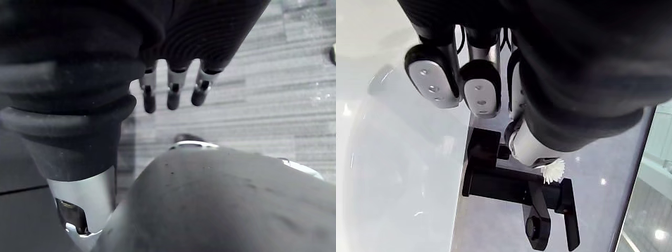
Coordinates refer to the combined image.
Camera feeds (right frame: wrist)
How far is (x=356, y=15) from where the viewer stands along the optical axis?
0.155 meters

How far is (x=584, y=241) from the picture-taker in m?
0.423

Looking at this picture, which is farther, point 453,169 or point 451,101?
point 453,169

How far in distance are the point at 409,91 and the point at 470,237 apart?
0.310 m

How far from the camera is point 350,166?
240mm

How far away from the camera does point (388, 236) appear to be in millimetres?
271

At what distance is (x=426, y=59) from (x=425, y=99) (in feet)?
0.544

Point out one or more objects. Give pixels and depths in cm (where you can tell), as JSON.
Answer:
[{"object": "white flower", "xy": [552, 171], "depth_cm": 28.0}, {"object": "black faucet", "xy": [522, 191]}]

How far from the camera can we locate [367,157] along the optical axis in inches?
9.66

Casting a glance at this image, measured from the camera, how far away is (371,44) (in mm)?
192

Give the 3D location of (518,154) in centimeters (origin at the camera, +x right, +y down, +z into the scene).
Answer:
(0.8, 1.6, 11.8)

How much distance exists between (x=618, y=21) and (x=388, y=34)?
20.7 cm

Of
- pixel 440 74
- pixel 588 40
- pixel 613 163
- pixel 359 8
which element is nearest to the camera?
pixel 588 40

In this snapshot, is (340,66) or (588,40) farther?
(340,66)

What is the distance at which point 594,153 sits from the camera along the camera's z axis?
0.394 meters

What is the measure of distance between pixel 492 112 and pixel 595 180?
1.150 ft

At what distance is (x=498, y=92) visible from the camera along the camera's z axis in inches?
4.30

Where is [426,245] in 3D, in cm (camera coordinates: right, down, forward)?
(-10.0, 15.7, 28.8)
